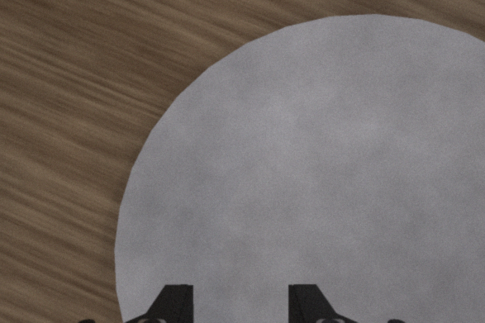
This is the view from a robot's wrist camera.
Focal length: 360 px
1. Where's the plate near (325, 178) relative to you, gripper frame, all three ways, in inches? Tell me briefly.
1.8 inches to the right, 0.9 inches up and 3.4 inches forward, relative to the hand.
